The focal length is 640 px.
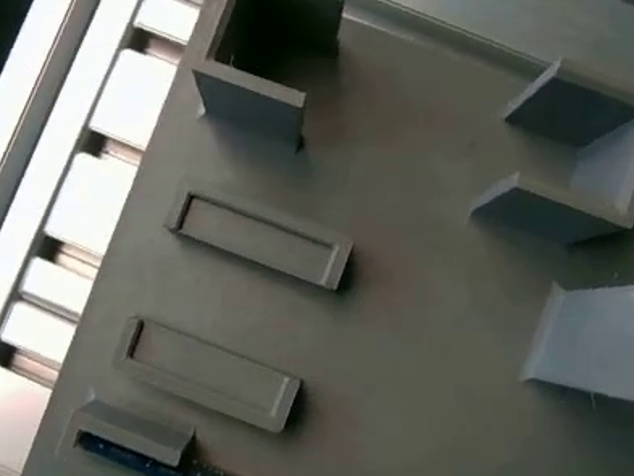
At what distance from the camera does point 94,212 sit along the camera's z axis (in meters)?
0.214

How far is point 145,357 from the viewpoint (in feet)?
0.637

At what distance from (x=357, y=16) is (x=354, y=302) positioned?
0.319ft

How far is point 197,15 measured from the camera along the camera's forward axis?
0.224 metres

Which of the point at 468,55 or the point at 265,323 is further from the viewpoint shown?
the point at 468,55

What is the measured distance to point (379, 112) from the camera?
0.217 metres

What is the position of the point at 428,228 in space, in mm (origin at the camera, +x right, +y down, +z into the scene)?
(36, -3, 214)

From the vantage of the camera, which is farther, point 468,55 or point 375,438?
point 468,55

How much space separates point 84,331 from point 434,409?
117 millimetres

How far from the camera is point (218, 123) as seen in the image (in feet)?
0.700

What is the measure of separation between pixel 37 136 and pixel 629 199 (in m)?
0.187

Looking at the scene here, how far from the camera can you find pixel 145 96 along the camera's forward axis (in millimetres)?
219

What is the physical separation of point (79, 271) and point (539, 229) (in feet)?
0.497

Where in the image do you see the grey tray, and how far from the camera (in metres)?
(425, 396), 0.208 metres

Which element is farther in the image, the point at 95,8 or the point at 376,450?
the point at 95,8

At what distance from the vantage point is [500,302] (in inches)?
8.38

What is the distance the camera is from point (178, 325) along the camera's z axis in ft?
0.671

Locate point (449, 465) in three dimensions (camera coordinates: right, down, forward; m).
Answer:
(0.042, 0.073, 0.206)
